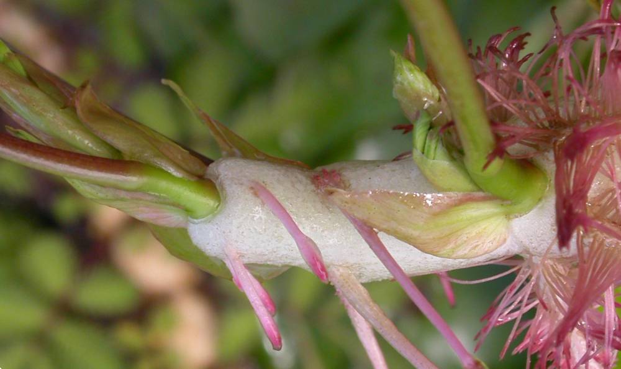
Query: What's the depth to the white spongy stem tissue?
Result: Around 0.158 m
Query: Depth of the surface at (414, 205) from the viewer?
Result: Around 0.145 m
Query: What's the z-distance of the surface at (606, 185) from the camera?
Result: Around 0.158 m
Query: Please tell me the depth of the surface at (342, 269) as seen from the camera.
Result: Around 0.159 m
